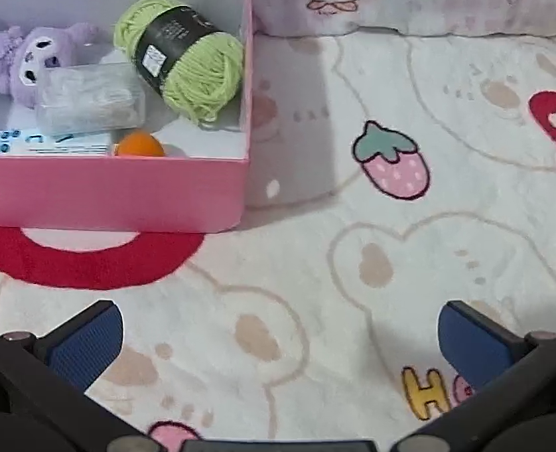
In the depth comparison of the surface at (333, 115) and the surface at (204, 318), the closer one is the surface at (204, 318).
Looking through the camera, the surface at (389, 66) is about forty-seven centimetres away.
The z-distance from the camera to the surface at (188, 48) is thirty-seven centimetres.
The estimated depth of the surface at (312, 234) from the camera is thirty-nine centimetres.
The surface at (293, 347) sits thirty-five centimetres from the camera.
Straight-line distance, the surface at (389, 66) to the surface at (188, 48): twenty-one centimetres.
